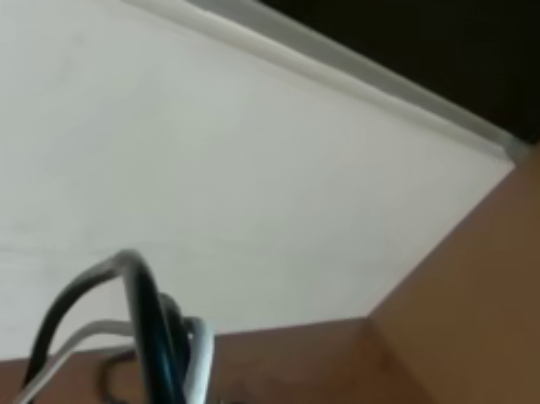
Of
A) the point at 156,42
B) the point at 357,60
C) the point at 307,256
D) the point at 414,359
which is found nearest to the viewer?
the point at 156,42

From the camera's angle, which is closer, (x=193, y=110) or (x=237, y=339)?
(x=193, y=110)

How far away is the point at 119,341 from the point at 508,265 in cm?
65.9

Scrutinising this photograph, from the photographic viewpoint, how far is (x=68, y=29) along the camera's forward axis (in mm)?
405

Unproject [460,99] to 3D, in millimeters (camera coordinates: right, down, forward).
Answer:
(262, -145, 1036)

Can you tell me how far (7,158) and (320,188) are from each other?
15.74 inches

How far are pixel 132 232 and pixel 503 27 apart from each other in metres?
0.66

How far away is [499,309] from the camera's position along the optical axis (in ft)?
3.78

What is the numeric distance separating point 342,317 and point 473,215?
0.872 feet

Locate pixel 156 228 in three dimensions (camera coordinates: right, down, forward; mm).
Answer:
(-102, 23, 624)

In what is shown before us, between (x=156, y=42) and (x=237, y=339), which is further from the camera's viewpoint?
(x=237, y=339)

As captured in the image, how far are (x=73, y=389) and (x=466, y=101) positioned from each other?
0.68 metres

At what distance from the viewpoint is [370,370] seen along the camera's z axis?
3.696 feet

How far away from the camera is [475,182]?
1.09m

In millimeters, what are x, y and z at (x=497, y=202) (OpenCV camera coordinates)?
(350, -1, 1163)

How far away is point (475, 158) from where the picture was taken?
1013 millimetres

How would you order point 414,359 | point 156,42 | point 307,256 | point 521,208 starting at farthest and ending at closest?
point 414,359 → point 521,208 → point 307,256 → point 156,42

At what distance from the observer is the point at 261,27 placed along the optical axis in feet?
1.74

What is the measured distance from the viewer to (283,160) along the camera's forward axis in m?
0.68

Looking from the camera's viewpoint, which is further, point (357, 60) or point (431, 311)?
point (431, 311)

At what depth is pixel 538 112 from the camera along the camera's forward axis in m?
1.13

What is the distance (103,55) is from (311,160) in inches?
12.53

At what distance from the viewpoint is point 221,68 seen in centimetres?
52.3
